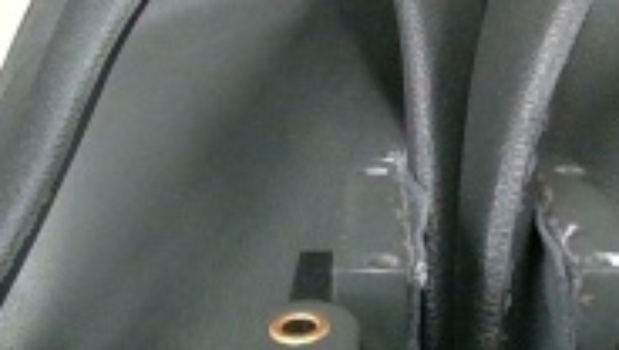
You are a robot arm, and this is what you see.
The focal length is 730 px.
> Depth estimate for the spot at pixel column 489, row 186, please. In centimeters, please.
9.0 centimeters
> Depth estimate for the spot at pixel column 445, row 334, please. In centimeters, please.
9.0 centimeters
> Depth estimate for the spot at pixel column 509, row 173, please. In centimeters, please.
8.9 centimeters
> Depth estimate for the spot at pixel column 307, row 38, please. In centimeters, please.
19.5 centimeters
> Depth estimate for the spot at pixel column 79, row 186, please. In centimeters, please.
19.9 centimeters
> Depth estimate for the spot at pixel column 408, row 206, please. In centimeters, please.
9.2 centimeters
